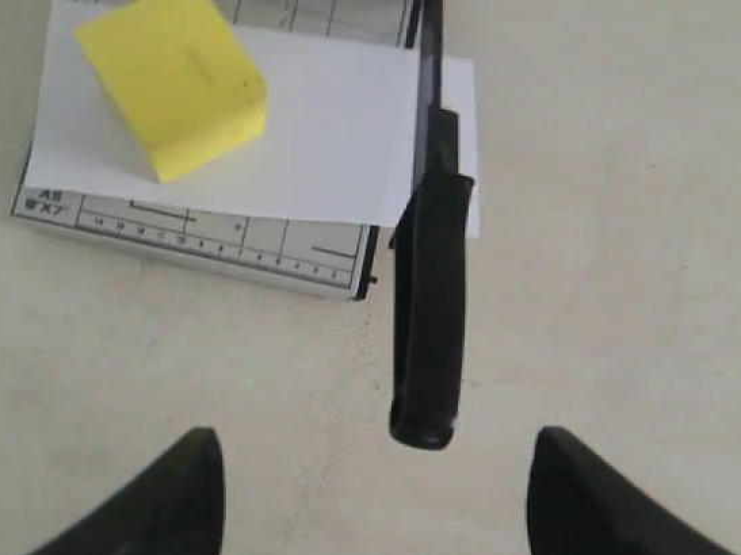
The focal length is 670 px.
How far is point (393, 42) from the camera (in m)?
0.378
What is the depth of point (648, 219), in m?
0.432
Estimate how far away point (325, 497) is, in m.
0.375
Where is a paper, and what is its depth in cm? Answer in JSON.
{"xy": [170, 61], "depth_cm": 29.2}
